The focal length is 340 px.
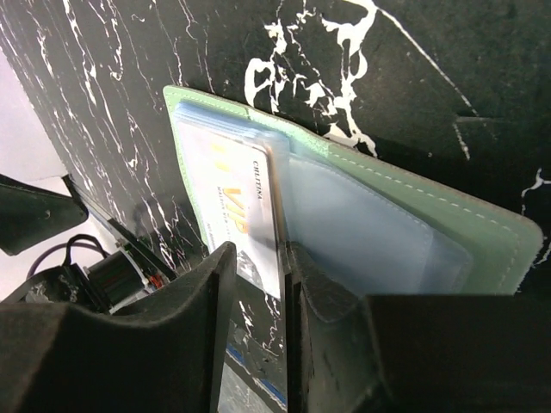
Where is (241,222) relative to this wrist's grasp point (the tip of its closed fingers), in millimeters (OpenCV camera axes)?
(-8, -11, 10)

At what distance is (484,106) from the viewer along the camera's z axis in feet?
0.241

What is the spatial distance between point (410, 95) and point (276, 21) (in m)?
0.048

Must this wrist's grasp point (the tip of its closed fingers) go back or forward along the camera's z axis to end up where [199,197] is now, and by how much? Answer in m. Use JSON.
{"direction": "forward", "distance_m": 0.029}

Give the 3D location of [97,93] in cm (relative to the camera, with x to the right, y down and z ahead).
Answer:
(-14.0, -9.1, 26.3)

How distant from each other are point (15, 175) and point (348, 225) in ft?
2.149

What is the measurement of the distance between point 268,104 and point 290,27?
29 mm

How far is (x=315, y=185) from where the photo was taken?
0.117m

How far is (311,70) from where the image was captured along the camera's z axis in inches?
4.06

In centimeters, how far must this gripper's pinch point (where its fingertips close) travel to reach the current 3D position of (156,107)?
10.9

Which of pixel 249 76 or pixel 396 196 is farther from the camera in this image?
pixel 249 76

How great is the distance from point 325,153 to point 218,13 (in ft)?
0.214

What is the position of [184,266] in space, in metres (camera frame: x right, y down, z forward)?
(-0.086, 0.053, 0.320)

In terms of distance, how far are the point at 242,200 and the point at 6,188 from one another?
15.7 centimetres

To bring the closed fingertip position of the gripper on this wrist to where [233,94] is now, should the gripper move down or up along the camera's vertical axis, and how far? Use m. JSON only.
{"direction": "up", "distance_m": 0.063}

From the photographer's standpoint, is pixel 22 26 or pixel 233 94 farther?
pixel 22 26

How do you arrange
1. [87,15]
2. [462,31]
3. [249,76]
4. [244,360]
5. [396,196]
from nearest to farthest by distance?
[462,31] → [396,196] → [249,76] → [87,15] → [244,360]

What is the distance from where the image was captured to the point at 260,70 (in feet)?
0.390

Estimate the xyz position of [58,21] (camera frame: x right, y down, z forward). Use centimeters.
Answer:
(-16.2, -14.1, 25.0)

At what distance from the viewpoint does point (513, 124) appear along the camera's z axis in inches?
2.80

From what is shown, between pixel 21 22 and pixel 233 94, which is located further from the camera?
pixel 21 22

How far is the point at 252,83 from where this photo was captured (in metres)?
0.125

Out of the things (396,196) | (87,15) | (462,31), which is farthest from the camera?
(87,15)

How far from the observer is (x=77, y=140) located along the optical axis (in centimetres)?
40.8

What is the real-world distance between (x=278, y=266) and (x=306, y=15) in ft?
0.338

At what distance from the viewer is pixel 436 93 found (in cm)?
8.0

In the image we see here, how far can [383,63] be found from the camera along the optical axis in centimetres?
8.5
